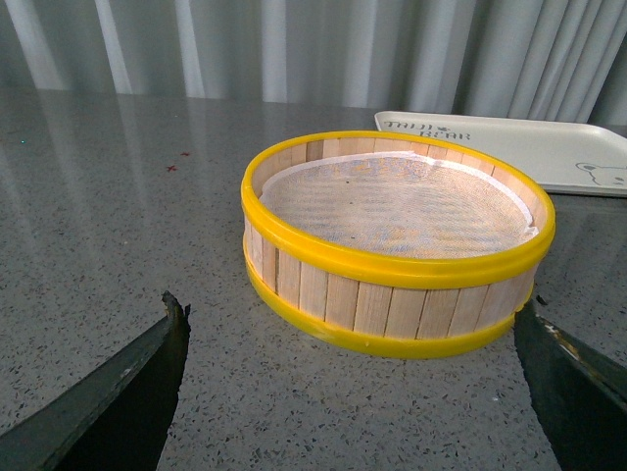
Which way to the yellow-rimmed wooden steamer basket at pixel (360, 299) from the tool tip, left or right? right
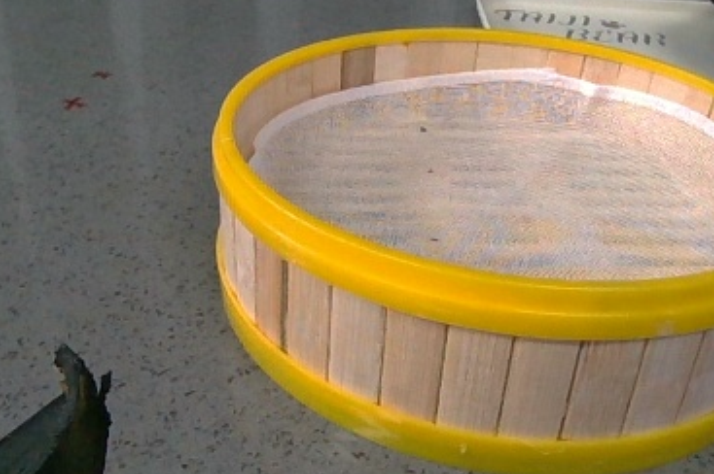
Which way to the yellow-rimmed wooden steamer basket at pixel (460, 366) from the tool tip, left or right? right
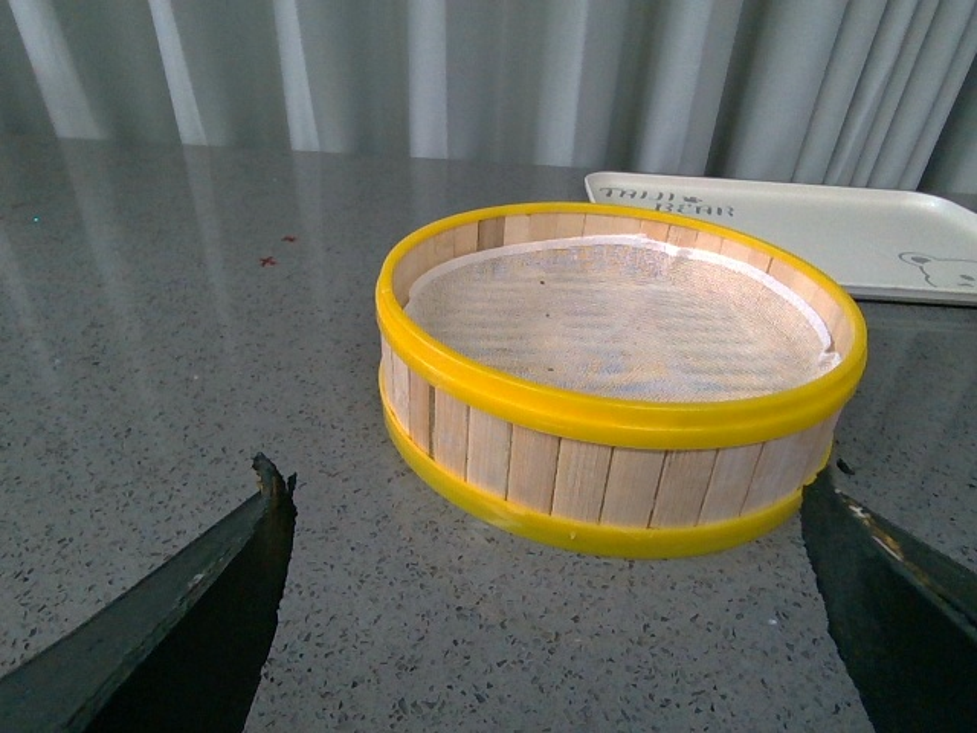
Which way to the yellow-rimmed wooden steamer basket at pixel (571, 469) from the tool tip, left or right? right
